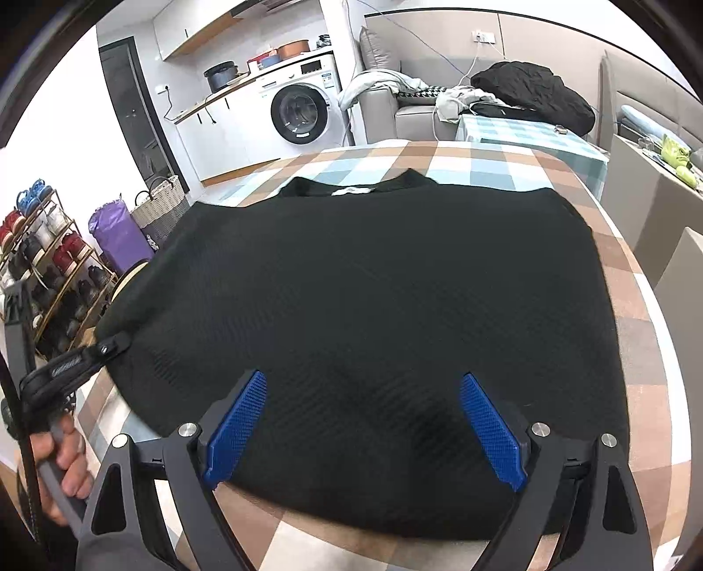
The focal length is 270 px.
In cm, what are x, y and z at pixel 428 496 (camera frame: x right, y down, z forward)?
(3.3, 9.4, 10.5)

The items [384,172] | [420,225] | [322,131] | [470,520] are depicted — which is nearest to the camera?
[470,520]

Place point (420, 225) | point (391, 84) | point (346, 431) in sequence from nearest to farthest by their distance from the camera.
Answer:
1. point (346, 431)
2. point (420, 225)
3. point (391, 84)

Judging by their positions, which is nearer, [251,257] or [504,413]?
[504,413]

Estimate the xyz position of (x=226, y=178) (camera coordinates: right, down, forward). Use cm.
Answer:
(-148.9, -140.7, 251.6)

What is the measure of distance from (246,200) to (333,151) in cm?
23.4

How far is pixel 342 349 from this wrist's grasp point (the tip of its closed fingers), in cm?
4.5

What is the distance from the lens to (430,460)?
118 mm

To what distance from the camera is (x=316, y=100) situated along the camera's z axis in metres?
1.530

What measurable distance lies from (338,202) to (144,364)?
263mm

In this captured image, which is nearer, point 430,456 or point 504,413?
point 504,413

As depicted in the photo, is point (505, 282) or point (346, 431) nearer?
point (346, 431)

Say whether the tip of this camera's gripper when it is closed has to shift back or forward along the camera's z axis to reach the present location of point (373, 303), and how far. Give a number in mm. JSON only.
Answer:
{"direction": "forward", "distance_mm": 64}

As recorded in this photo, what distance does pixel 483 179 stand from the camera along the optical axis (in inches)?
13.31

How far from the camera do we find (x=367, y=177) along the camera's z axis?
0.391m

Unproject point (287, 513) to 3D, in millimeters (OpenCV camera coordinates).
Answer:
(-40, 115, 112)

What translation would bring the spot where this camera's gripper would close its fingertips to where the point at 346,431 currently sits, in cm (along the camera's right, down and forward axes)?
(-0.9, 3.3, 0.8)

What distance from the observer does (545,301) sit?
0.540 feet

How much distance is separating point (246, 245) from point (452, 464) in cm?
27.3

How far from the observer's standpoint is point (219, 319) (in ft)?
0.677

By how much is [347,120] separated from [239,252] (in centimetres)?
193.1

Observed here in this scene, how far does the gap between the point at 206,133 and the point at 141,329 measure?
3054 mm

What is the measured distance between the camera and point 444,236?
8.89 inches

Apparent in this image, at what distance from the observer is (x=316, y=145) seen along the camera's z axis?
190.5 cm

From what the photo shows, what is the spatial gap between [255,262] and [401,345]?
166mm

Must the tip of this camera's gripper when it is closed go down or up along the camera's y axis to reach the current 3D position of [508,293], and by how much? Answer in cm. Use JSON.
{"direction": "up", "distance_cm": 4.4}

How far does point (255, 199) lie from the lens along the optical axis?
425mm
